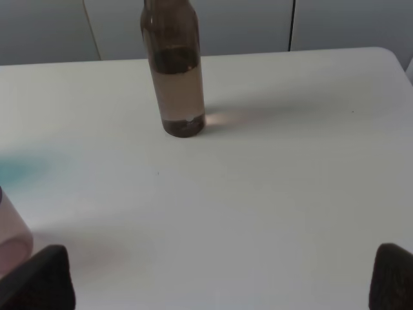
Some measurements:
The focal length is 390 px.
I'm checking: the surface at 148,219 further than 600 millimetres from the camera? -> No
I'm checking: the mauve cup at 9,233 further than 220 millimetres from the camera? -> Yes
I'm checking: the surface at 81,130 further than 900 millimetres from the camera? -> No
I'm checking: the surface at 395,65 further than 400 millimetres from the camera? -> Yes
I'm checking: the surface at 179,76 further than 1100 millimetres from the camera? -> No
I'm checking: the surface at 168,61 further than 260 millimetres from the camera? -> Yes
